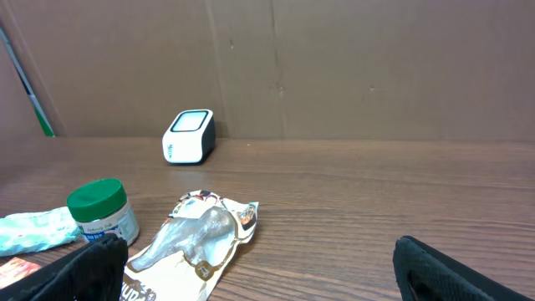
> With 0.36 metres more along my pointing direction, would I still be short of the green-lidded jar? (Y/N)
N
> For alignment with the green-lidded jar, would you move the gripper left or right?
left
